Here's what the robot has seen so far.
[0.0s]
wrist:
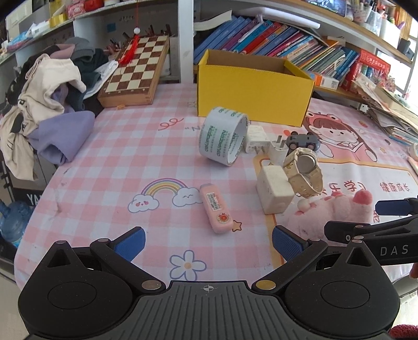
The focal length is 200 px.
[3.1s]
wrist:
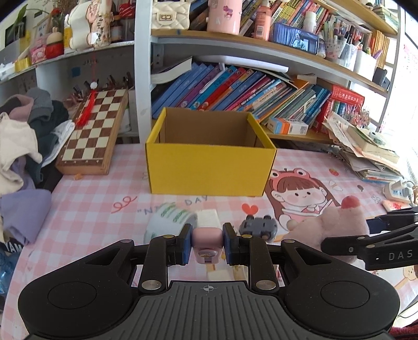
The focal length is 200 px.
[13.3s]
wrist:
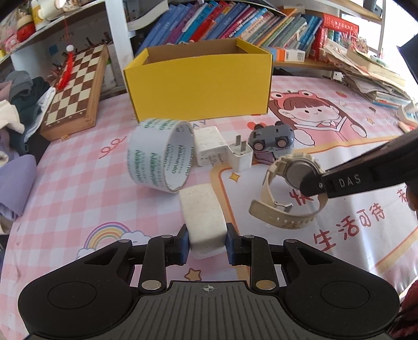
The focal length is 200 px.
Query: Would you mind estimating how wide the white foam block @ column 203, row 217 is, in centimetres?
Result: 2.8
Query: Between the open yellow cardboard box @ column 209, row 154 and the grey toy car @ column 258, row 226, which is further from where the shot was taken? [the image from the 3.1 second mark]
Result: open yellow cardboard box
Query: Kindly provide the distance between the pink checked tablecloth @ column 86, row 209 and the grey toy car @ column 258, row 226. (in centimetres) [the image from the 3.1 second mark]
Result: 33.2
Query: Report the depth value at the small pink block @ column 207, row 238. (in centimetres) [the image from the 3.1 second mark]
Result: 12.8
